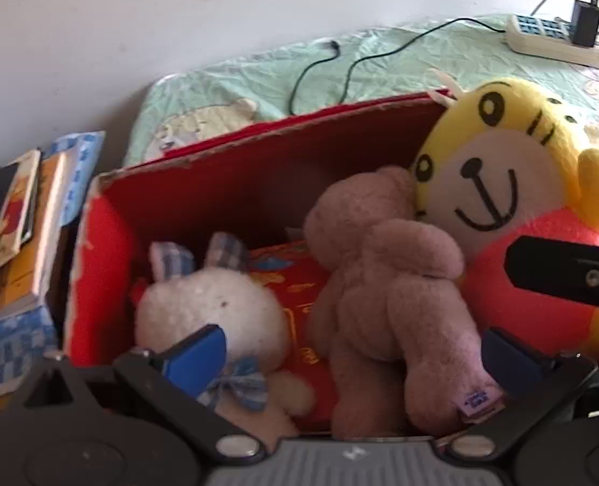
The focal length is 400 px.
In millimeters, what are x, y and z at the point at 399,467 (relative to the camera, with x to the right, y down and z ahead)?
(14, 36, 55)

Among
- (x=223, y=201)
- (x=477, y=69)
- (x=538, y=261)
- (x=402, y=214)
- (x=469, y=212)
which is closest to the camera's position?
(x=538, y=261)

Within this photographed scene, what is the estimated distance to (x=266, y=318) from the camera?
0.633 feet

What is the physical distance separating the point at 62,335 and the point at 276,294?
27.5cm

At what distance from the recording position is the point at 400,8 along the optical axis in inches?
21.76

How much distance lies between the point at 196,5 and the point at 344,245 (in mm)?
498

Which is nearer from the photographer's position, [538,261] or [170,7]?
[538,261]

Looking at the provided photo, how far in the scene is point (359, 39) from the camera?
22.06 inches

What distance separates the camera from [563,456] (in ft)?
0.159

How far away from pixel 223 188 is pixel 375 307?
131 millimetres

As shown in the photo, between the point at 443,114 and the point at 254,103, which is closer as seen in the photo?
the point at 443,114

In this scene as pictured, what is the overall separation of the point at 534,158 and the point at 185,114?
449 millimetres

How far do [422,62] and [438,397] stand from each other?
0.485m

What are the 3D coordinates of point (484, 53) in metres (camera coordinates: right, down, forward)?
(0.262, -0.278, 0.493)

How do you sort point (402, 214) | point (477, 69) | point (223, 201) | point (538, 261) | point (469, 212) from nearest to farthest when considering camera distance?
1. point (538, 261)
2. point (469, 212)
3. point (402, 214)
4. point (223, 201)
5. point (477, 69)

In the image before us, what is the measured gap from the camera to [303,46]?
0.571 m

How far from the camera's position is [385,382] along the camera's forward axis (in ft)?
0.584

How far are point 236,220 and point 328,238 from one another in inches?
3.56

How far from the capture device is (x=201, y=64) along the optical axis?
0.587m

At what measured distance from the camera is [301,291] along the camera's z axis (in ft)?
0.840

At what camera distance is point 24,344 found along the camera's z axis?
34.0cm

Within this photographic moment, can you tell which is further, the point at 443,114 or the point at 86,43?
the point at 86,43

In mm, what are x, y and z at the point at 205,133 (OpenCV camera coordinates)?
(-115, -130, 465)
